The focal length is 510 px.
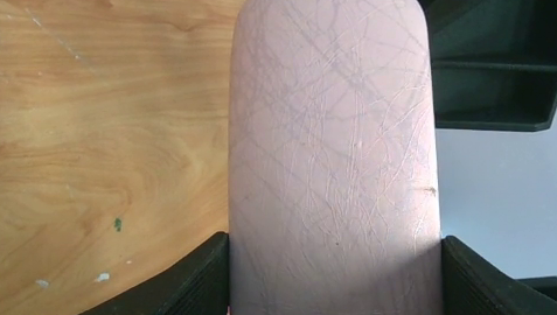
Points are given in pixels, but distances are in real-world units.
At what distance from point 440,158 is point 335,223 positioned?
1.891ft

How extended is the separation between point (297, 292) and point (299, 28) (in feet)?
0.223

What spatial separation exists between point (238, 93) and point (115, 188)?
4.73 inches

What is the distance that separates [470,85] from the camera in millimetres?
178

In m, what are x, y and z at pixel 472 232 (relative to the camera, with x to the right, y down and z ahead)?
(0.269, 0.104, 0.670)

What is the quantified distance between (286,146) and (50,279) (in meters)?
0.121

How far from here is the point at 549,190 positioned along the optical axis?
612 millimetres

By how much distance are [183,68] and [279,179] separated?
0.197 m

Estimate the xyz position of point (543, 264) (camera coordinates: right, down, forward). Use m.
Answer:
(0.357, 0.144, 0.636)

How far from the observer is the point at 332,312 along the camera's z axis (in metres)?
0.123

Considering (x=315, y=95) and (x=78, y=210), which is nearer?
(x=315, y=95)

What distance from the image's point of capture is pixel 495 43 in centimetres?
17.0

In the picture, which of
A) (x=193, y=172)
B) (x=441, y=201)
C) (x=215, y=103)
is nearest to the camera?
(x=193, y=172)

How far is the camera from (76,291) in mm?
205

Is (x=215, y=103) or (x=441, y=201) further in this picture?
(x=441, y=201)

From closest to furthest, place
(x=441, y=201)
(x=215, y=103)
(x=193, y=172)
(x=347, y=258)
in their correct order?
(x=347, y=258)
(x=193, y=172)
(x=215, y=103)
(x=441, y=201)

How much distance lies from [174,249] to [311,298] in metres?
0.144

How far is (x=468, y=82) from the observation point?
0.177m

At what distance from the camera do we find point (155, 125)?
0.898ft

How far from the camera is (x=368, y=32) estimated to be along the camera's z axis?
132mm

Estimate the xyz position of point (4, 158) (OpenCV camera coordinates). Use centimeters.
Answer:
(-10.1, 0.1, 19.9)

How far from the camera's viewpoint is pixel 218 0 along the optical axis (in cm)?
37.1
